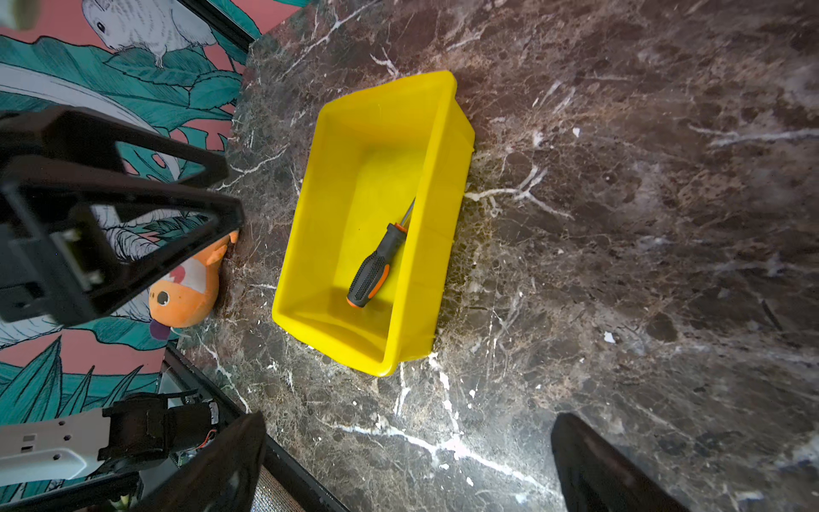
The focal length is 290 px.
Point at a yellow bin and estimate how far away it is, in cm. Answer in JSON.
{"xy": [390, 152], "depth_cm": 34.8}
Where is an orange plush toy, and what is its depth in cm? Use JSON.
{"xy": [183, 294], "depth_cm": 50.2}
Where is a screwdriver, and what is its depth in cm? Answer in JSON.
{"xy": [373, 271], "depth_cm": 29.8}
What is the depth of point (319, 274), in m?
0.344
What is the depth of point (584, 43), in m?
0.244
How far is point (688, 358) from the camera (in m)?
0.178
